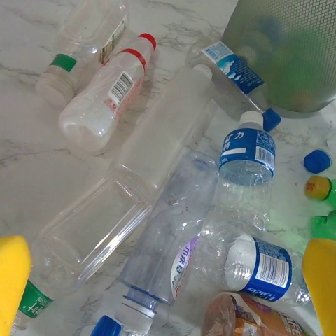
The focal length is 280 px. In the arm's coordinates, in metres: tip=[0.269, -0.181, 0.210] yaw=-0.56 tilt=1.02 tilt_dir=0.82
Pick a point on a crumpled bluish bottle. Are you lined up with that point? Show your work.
Crumpled bluish bottle: at (172, 224)
Spot straight below the gripper: (108, 286)
Error right in the picture ≈ 0.050 m
Error up in the picture ≈ 0.055 m
Picture right, in the arm's axes = (cos(yaw), sin(yaw)) = (cos(-0.56), sin(-0.56)) = (0.847, -0.531)
Picture up, in the arm's axes = (-sin(yaw), cos(yaw)) = (0.531, 0.847)
Move = error right * picture right + error up * picture up = 0.050 * (0.847, -0.531) + 0.055 * (0.531, 0.847) = (0.072, 0.020) m
Target = tip + move = (0.269, -0.181) + (0.072, 0.020) = (0.341, -0.161) m
Distance to move = sqrt(0.072^2 + 0.020^2) = 0.075 m
Lined up (within 0.02 m)? 0.075 >= 0.02, so no
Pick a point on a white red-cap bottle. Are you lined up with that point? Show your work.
White red-cap bottle: at (102, 105)
Spot straight below the gripper: (108, 286)
Error right in the picture ≈ -0.030 m
Error up in the picture ≈ 0.168 m
Picture right, in the arm's axes = (cos(yaw), sin(yaw)) = (cos(-0.56), sin(-0.56)) = (0.847, -0.531)
Picture up, in the arm's axes = (-sin(yaw), cos(yaw)) = (0.531, 0.847)
Move = error right * picture right + error up * picture up = -0.030 * (0.847, -0.531) + 0.168 * (0.531, 0.847) = (0.064, 0.158) m
Target = tip + move = (0.269, -0.181) + (0.064, 0.158) = (0.333, -0.023) m
Distance to move = sqrt(0.064^2 + 0.158^2) = 0.170 m
Lined up (within 0.02 m)? 0.170 >= 0.02, so no
